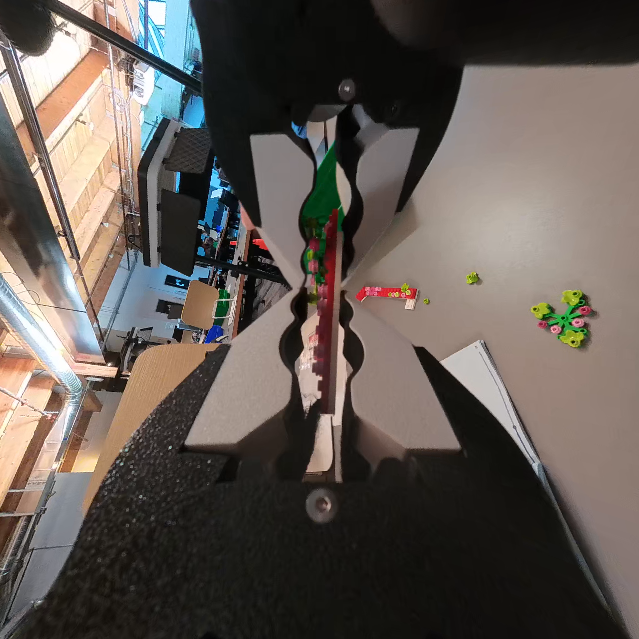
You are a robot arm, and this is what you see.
So is point [273, 74] further from the camera than 6.7 in, would you say? Return a boolean. false
Please determine how far apart point [173, 256] and point [45, 284] are. Answer in inches. Tell me briefly. Somewhere around 160.5 in.
Estimate the camera's range to point [619, 248]. Answer in inches. Tell me briefly. Estimated at 8.8 in.
